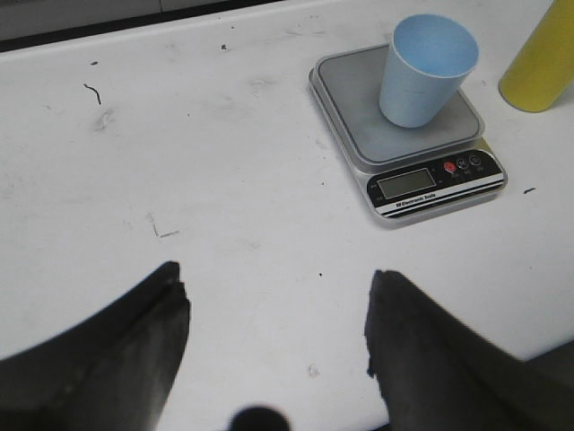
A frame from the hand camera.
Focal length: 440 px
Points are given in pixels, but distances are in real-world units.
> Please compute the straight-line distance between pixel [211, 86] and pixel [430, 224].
I'd say 27.9 centimetres.
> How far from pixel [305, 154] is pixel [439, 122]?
Just about 13.9 centimetres.
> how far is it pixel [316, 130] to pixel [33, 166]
Around 28.3 centimetres.
